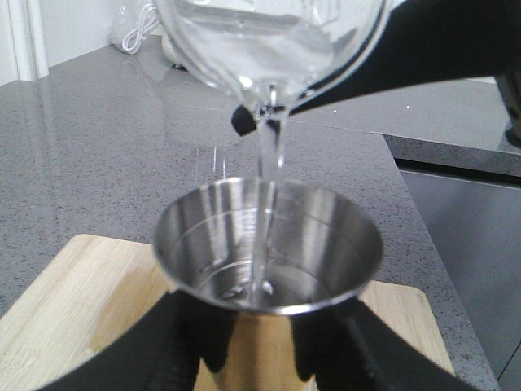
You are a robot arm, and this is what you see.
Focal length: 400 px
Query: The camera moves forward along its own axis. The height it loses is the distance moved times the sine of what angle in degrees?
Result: 30 deg
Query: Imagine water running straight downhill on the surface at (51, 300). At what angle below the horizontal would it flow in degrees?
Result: 1 deg
